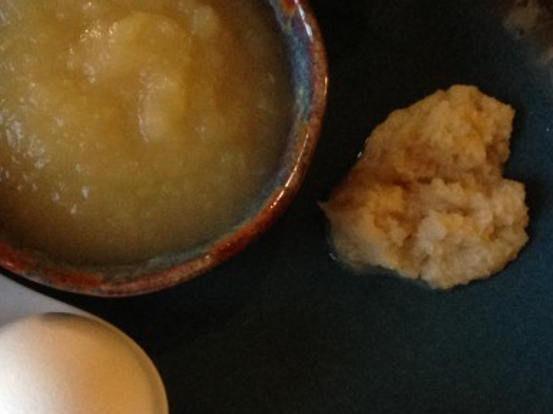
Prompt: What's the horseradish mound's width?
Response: 0.043 m.

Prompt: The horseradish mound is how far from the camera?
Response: 0.393 m.

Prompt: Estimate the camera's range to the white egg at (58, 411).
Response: 0.357 m.

